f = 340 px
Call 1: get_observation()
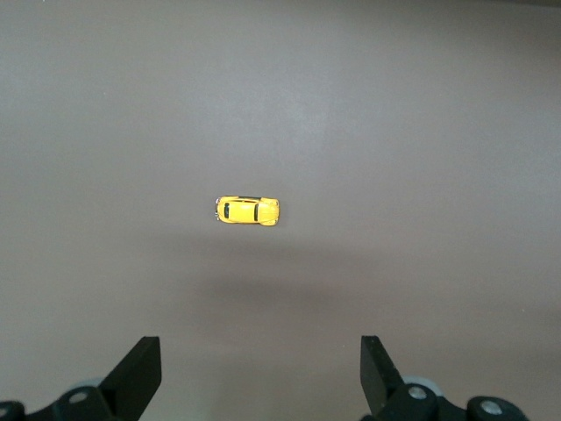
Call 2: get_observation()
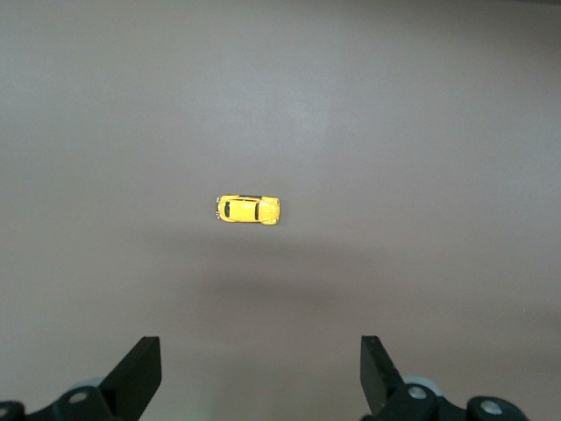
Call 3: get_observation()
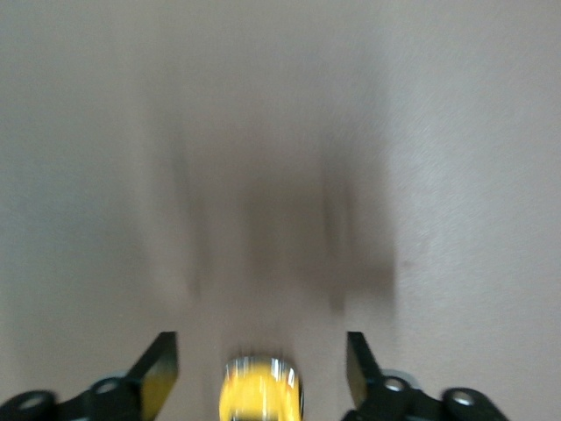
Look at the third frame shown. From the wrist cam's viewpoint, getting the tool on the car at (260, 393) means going down.
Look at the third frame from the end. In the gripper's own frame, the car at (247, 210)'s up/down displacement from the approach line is 34 mm up.
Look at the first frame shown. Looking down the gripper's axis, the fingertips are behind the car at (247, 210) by 404 mm.
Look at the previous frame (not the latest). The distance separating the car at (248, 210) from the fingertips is 406 mm.
